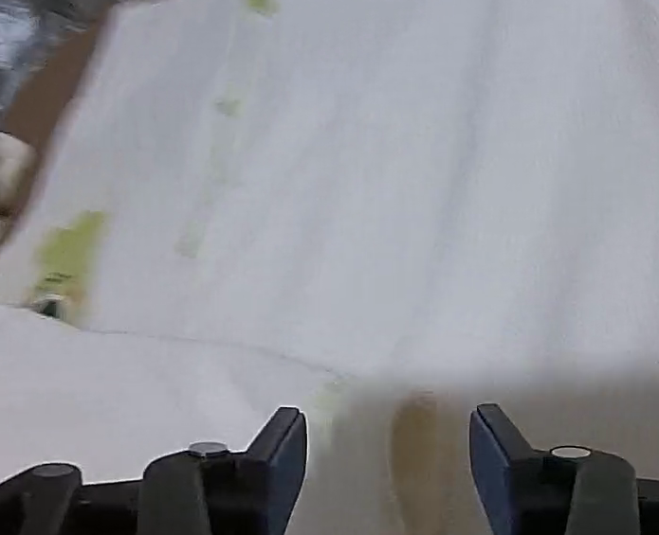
**Question:** I'd like to know which is nearer the camera: the white shirt at <442, 139> or the point at <188, 62>.
**Answer:** the white shirt at <442, 139>

**Question:** distance camera the point at <57, 2>
**Answer:** 118.0 centimeters

**Question:** So how far away from us is the point at <196, 180> in this picture?
**Answer:** 40.4 centimeters

**Question:** I want to know how far the point at <180, 483> is from the camera.
**Answer:** 9.0 centimeters

